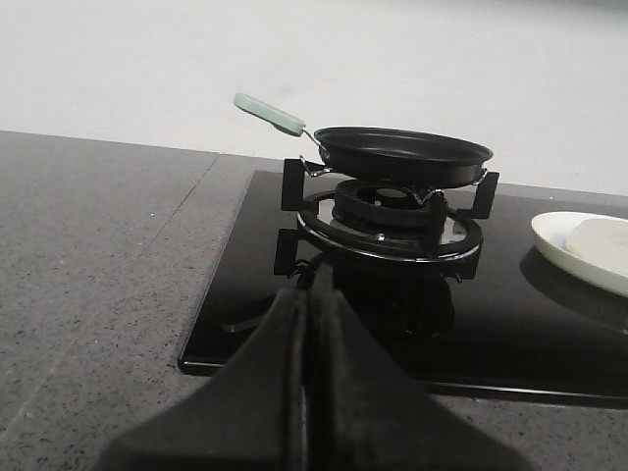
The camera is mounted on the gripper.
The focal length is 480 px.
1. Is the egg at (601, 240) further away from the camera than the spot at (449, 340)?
yes
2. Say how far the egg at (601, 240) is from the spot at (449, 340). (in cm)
It's about 28.1 cm.
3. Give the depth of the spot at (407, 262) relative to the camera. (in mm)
The camera is 391 mm from the spot at (407, 262).
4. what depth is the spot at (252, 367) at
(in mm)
Its depth is about 82 mm.
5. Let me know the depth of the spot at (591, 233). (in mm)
Somewhere near 496 mm.
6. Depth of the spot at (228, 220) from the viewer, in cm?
Close to 45.6 cm.
